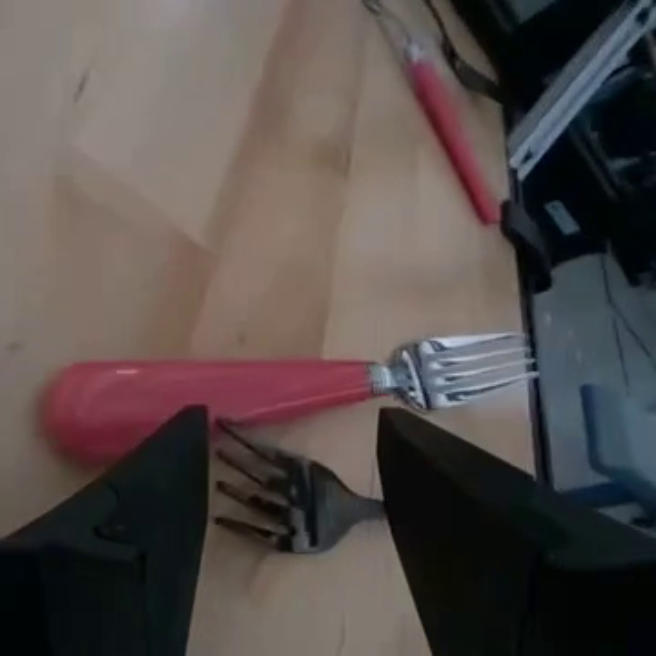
how far till the fingertips are even with the red-handled fork @ 266,385
Report lengths in centimeters. Format: JSON
Answer: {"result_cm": 4.3}
what in-plane offset gets the end effector aligned with the dark all-metal fork @ 276,502 in the wrist cam view
Report lengths in centimeters. Format: JSON Count right and up as positive.
Answer: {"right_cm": -0.4, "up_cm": -3.6}
Compute the distance along the gripper's forward axis from the finger tips to the dark all-metal fork @ 276,502. Report lengths in centimeters. Format: JSON
Answer: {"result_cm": 2.9}
Exercise: find the lateral displacement from the fingertips to the red-handled fork @ 266,385. Report lengths in centimeters. Format: JSON Count right as positive.
Answer: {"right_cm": -0.6}
